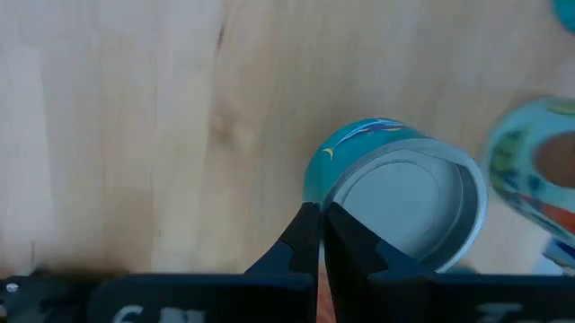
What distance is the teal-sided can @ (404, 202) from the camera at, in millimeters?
Roughly 131 millimeters from the viewpoint.
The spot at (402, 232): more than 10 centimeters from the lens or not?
Yes.
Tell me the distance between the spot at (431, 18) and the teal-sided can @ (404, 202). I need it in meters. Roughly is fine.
Best guess: 0.08 meters.
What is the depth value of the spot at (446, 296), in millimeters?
I'd say 35 millimeters.
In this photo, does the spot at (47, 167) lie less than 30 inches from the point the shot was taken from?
Yes.
